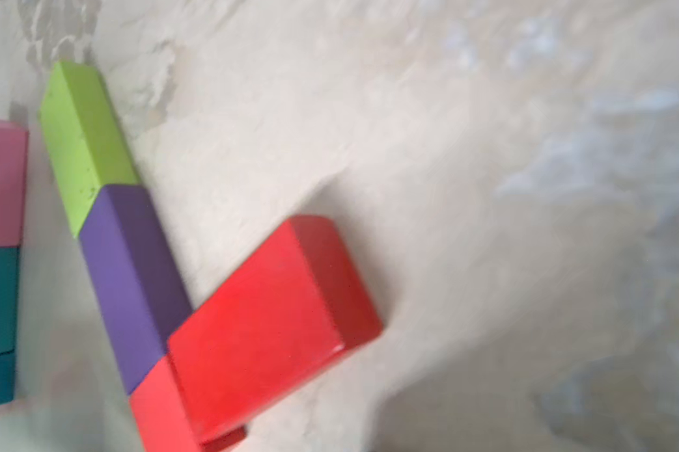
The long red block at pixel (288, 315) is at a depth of 4 inches.
